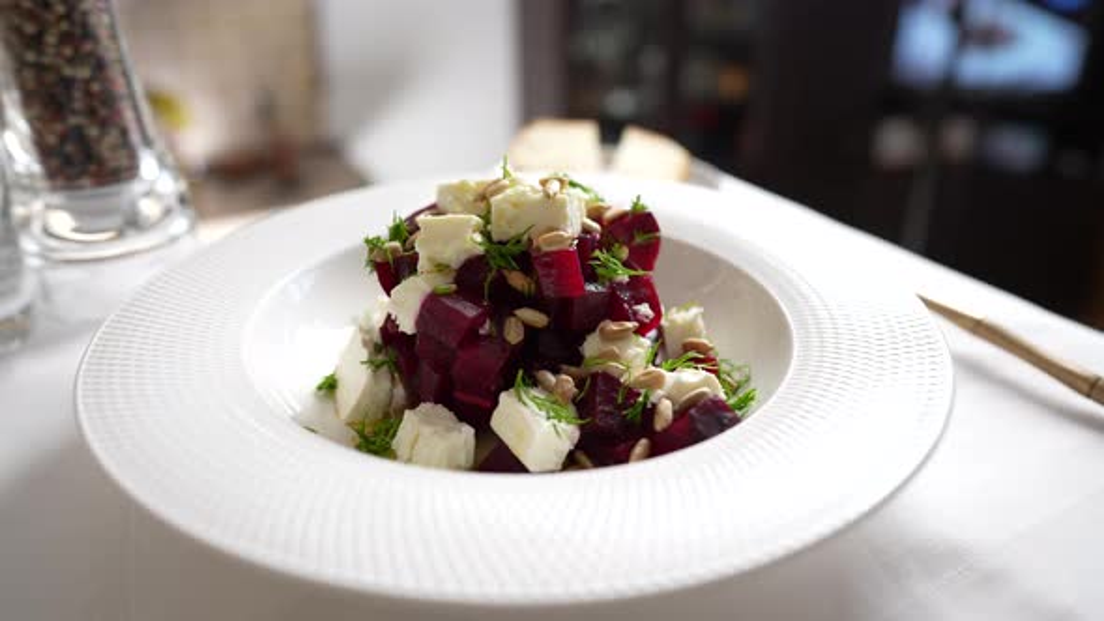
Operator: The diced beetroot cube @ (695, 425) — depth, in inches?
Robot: 14.2
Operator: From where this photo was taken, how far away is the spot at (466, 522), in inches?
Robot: 12.4
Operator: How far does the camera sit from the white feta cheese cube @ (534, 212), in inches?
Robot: 15.4
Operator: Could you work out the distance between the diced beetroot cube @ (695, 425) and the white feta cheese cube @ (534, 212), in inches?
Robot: 3.4
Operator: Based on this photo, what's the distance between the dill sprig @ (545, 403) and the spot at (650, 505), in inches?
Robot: 2.6
